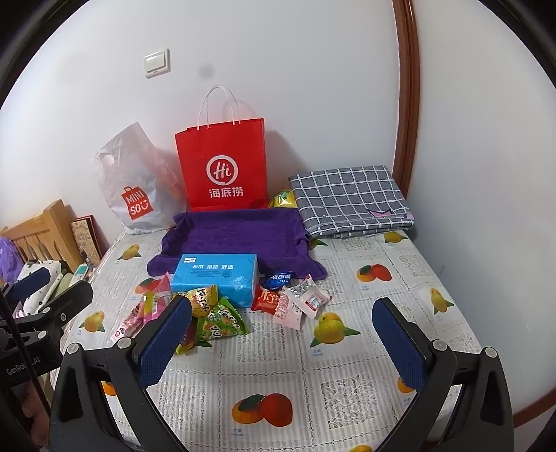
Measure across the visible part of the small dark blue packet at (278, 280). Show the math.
Physical span: about 5.9 cm
Edges: (262, 286), (291, 276)
Apparent span = sqrt((291 - 262)^2 + (286 - 276)^2) = 31 px
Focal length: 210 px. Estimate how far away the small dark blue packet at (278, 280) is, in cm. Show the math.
Distance = focal length * physical span / apparent span = 210 * 5.9 / 31 = 40.0 cm
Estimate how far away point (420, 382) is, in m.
0.053
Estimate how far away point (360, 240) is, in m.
0.525
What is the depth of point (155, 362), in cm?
6.4
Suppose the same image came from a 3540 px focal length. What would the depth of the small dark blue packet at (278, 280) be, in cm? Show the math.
Distance = focal length * physical span / apparent span = 3540 * 5.9 / 31 = 673.7 cm
